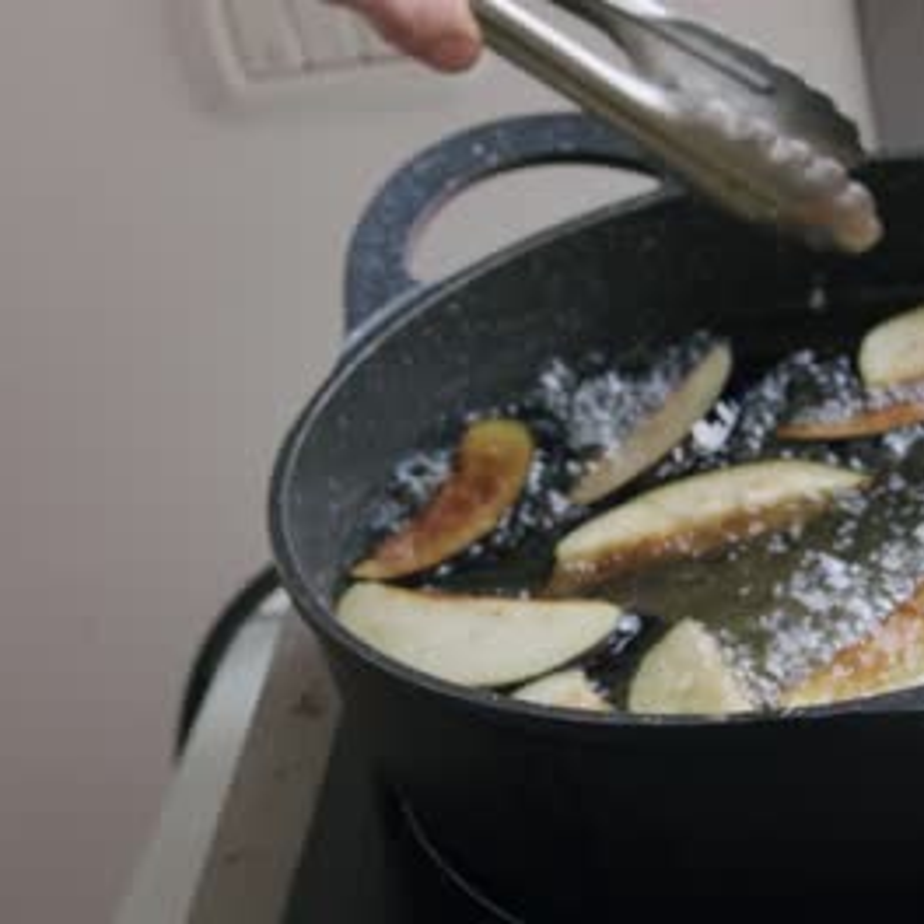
Operator: How far is the surface at (691,47) from me, looking through this camera? Report lengths in cm. Just the number.
Robot: 81.8
Operator: How far is the pan side handle at pixel (449,183) from me, looking through this camera? Report lengths in cm. Just the number.
Robot: 85.8
Operator: How far is the surface at (600,295) from me, looking through this camera? Report lengths in cm. Just the number.
Robot: 89.6
Operator: How far is the surface at (148,659) from me, looking through this camera? Report lengths in cm. Just the number.
Robot: 110.2
Operator: How far is the surface at (218,435) from me, looking through this camera? Report lengths in cm. Just the number.
Robot: 105.4
Operator: Judging from the image, how far is the surface at (600,295) from the pan side handle at pixel (449,183)? Report lengths in cm. Just the number.
Robot: 6.2
